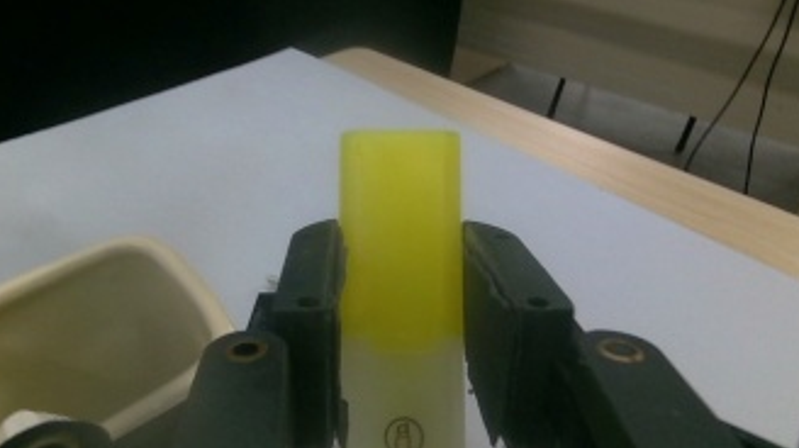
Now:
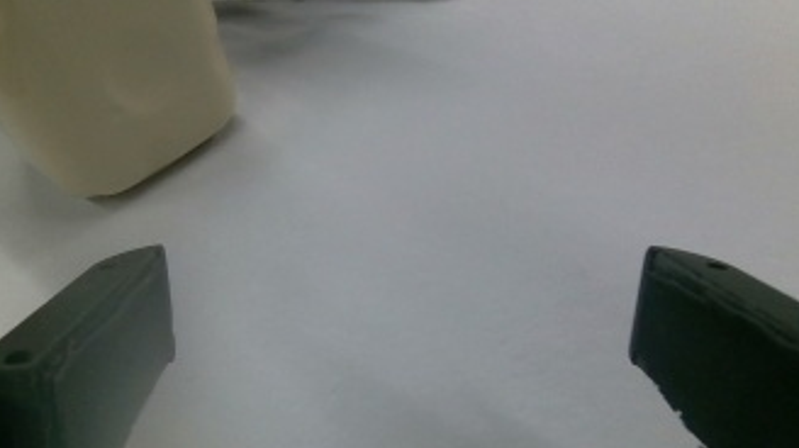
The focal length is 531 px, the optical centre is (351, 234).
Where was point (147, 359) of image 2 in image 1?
on the gripper
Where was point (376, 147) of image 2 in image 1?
out of view
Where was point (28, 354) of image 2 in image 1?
on the gripper
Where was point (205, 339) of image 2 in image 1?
out of view
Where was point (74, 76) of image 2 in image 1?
out of view
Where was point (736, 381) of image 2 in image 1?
on the gripper
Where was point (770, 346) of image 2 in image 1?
on the gripper
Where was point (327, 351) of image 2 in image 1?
out of view
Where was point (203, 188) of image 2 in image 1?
out of view
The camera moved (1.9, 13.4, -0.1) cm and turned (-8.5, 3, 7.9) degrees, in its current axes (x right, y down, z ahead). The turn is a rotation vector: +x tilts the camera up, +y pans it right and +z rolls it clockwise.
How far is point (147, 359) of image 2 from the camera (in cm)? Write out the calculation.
In image 1: it moves with the camera, so can't triangulate
Estimated depth ~ 8.7 cm
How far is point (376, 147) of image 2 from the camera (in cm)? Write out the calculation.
In image 1: out of view, so can't triangulate
Estimated depth ~ 20.9 cm
